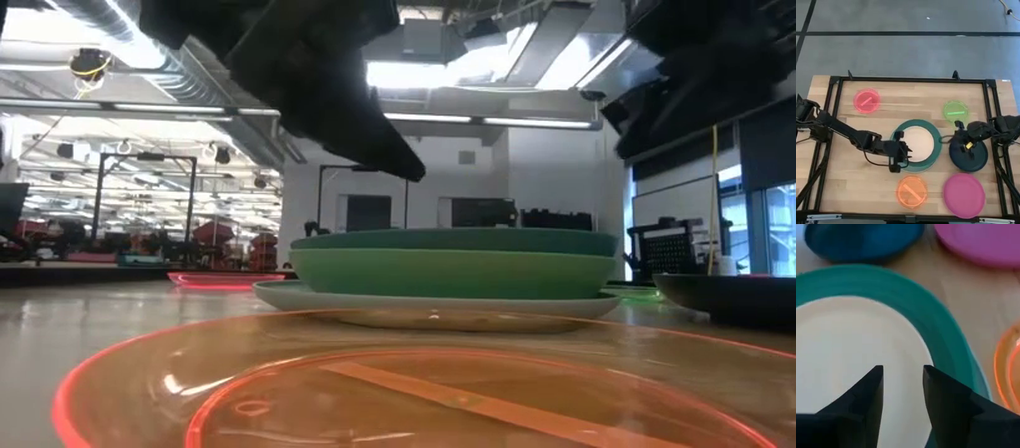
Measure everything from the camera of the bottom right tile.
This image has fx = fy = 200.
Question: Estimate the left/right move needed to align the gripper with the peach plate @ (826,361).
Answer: 0.073 metres to the left

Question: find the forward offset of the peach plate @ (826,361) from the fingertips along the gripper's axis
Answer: about 0.100 metres

